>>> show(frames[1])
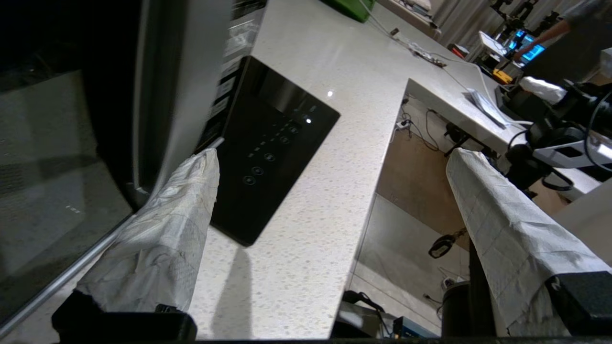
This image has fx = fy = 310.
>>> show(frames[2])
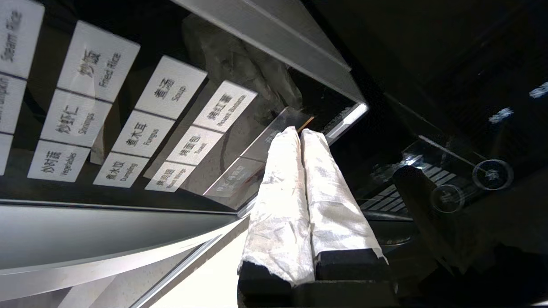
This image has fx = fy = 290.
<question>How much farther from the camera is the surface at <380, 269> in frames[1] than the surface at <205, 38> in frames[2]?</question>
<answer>1298 mm</answer>
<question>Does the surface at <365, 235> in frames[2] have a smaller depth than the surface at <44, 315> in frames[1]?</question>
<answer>Yes</answer>
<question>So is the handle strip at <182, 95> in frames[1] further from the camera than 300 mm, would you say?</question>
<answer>No</answer>
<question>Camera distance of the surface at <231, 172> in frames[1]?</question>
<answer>Approx. 344 mm</answer>
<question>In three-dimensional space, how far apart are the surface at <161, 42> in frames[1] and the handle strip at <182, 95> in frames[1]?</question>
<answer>Approx. 24 mm</answer>
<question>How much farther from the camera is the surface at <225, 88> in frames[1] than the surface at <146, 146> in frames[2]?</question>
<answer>139 mm</answer>
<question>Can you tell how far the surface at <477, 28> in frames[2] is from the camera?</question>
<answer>Approx. 131 mm</answer>
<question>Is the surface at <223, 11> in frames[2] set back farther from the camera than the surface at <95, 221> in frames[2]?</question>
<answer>No</answer>
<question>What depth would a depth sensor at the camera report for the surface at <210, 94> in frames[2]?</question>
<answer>Approx. 104 mm</answer>
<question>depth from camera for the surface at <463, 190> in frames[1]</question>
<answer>Approx. 107 mm</answer>
